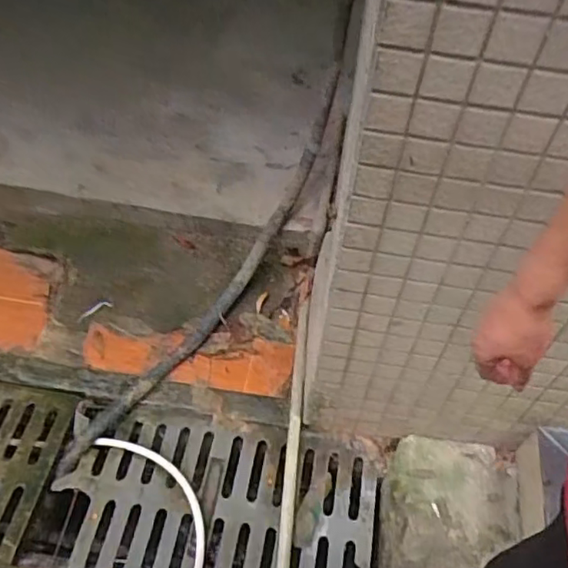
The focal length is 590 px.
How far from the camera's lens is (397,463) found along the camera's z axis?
125.0 centimetres

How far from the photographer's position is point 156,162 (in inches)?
59.01

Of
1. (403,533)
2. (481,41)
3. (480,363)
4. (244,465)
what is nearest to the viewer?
(481,41)

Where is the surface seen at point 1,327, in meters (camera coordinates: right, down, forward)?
(-0.702, 0.107, 1.477)

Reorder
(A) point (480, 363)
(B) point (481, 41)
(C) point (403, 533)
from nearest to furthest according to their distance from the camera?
1. (B) point (481, 41)
2. (A) point (480, 363)
3. (C) point (403, 533)

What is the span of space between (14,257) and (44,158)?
265mm

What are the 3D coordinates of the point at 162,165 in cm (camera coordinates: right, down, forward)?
(-30.6, -30.0, 149.1)

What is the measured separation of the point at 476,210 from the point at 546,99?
16.5 centimetres

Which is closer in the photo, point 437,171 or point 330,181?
point 437,171

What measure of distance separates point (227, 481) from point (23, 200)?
2.869 feet

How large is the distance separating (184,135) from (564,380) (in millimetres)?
1092

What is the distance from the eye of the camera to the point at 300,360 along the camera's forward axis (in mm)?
1385

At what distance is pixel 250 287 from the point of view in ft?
4.686

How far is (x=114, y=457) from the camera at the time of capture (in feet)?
4.151

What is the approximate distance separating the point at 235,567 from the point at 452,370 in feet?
1.881

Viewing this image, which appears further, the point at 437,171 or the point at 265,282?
the point at 265,282

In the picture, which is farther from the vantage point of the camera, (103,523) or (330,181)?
(330,181)

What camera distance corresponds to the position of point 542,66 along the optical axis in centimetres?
54.5

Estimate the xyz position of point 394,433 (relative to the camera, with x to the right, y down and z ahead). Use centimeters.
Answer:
(24.0, 32.3, 126.2)

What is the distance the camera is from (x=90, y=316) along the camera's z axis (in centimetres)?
144.3

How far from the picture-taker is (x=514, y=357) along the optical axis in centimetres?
56.0

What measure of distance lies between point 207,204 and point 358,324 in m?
0.637

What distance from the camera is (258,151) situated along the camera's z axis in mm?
1631
